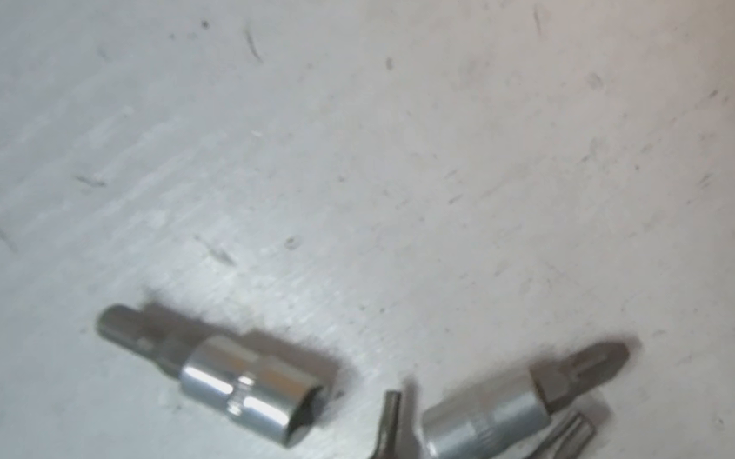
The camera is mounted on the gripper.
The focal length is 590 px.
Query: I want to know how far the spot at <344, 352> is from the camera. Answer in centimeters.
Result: It's 9.8 centimeters away.
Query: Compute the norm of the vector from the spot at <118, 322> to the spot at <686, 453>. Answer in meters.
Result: They're about 0.091 meters apart.
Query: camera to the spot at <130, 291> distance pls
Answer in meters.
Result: Approximately 0.108 meters.
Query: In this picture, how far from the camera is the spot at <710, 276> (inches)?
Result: The depth is 3.3 inches.
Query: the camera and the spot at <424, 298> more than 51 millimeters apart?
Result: yes
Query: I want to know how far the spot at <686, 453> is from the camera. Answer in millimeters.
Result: Roughly 82 millimeters from the viewpoint.
